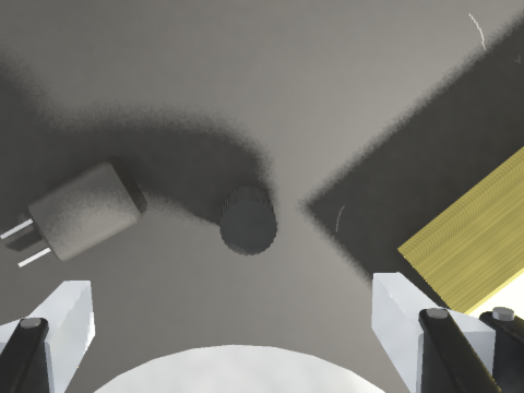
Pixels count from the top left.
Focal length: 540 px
[INFO] finger alignment to the plug located at x=85, y=210: 0.052 meters to the left and 0.020 meters up
[INFO] forward distance from the fingertips along the gripper's pointing direction to the cap located at x=248, y=221: 0.031 meters
[INFO] Tool tip up/down in camera frame to the cap located at x=248, y=221: Up
[INFO] shift to point the jaws at the spot at x=225, y=27: 0.002 meters to the left and 0.084 meters up
[INFO] the plug located at x=85, y=210 depth estimate: 0.193 meters
[INFO] fingertip proximity the spot at x=114, y=117 or the spot at x=392, y=26: The spot at x=114, y=117
[INFO] forward reach from the gripper tips to the spot at x=225, y=27: 0.057 meters
